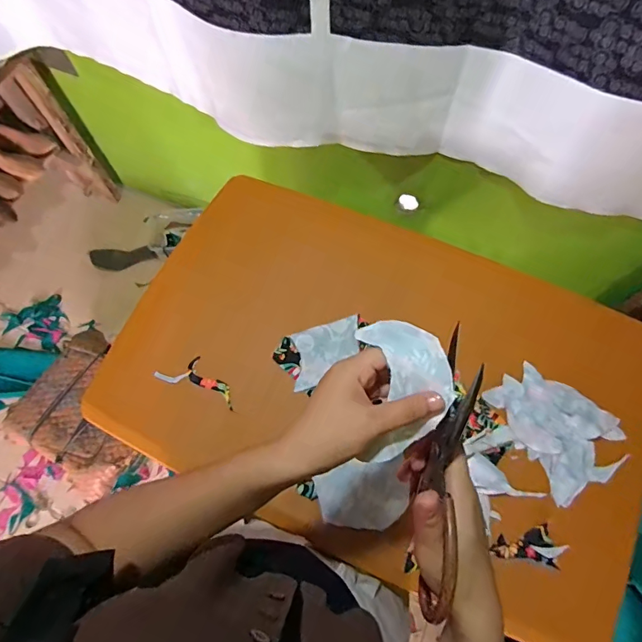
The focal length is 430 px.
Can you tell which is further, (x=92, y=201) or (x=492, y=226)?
(x=92, y=201)

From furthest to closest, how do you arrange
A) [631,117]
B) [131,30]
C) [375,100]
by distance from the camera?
[131,30]
[375,100]
[631,117]

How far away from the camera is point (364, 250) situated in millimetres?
971

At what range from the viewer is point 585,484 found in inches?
21.91

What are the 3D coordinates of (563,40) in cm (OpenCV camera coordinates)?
(33.7, -39.0, 59.8)

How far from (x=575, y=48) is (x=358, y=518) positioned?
0.702 meters

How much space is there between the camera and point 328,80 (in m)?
0.750

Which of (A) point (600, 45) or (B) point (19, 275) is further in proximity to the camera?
(B) point (19, 275)

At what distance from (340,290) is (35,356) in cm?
104.7

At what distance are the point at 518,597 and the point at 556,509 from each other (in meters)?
0.116

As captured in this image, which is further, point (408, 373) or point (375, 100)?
point (375, 100)

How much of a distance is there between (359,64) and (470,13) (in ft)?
0.604

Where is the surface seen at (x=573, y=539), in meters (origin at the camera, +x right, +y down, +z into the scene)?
(0.314, 0.272, 0.535)

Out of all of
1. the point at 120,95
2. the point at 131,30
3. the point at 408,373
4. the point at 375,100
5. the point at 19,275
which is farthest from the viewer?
the point at 19,275

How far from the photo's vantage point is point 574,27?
0.578 metres

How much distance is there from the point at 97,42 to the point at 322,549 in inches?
44.28

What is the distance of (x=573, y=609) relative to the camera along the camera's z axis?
51.3 cm

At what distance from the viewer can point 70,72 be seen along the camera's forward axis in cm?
115.1

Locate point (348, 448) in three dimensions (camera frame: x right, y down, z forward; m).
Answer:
(0.018, 0.086, 0.291)

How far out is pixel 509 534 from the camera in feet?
1.785

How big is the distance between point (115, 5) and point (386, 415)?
102.1 cm

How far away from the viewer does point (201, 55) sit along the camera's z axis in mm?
850

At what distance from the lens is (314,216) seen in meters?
0.910
